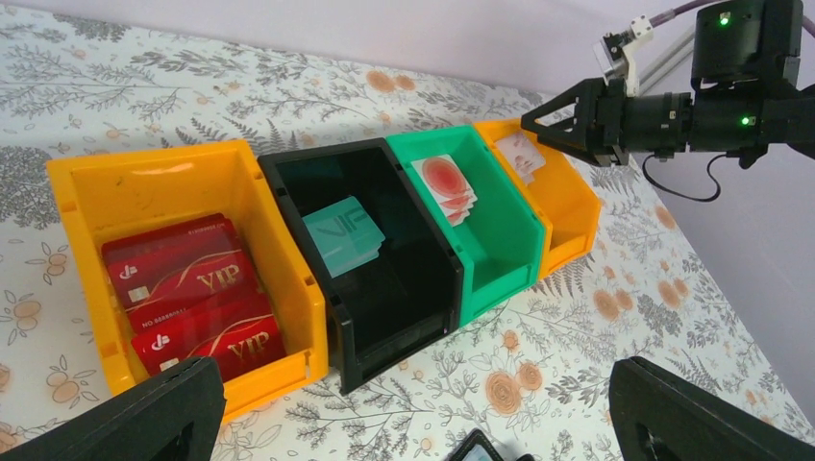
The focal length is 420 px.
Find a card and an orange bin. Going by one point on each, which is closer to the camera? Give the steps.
Card: pixel (519, 151), depth ≈ 49.8 cm
Orange bin: pixel (126, 194), depth ≈ 28.3 cm
Comparison: 28.3 < 49.8
Closer to the camera: orange bin
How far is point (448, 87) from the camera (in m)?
0.618
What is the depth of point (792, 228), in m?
0.645
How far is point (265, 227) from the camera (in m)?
0.297
